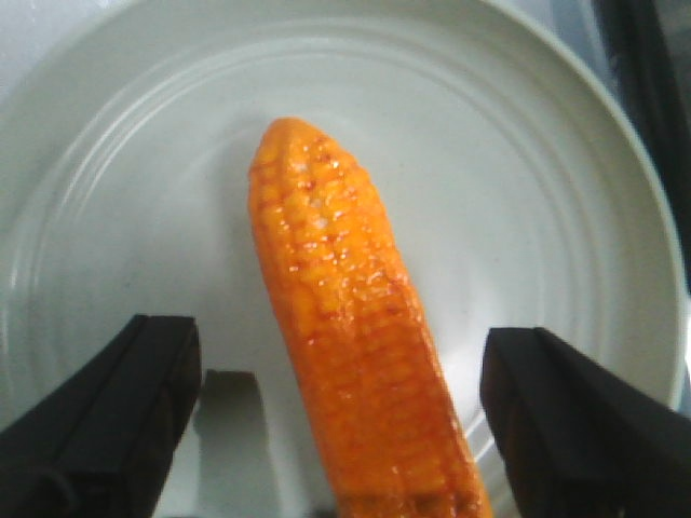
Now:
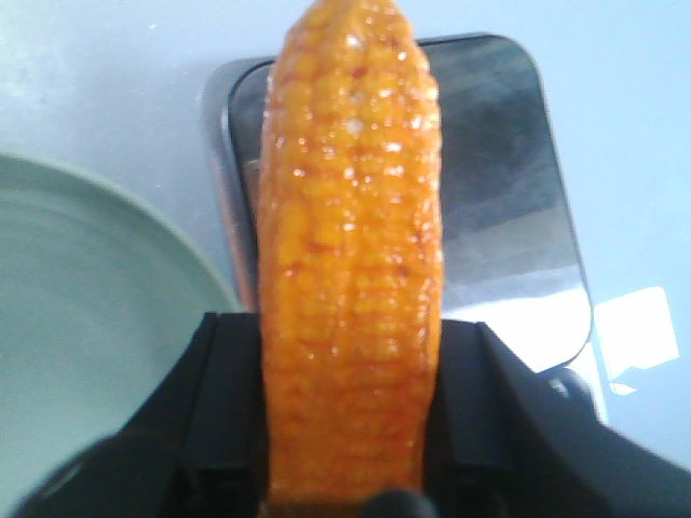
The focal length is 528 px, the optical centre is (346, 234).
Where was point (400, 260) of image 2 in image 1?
moved
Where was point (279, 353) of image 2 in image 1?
moved
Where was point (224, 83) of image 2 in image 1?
out of view
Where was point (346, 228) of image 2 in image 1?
moved
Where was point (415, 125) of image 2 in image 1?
moved
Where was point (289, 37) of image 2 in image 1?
moved
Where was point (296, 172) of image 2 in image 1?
moved
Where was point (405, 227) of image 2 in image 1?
moved
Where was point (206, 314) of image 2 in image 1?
on the gripper
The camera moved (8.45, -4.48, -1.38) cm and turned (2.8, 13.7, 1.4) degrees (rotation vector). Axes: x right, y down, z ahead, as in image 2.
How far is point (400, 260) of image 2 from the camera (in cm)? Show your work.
Match in image 1: it moved, so can't triangulate
Estimated depth ≈ 8.8 cm
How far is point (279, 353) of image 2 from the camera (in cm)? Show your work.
Match in image 1: it moved, so can't triangulate
Estimated depth ≈ 8.7 cm
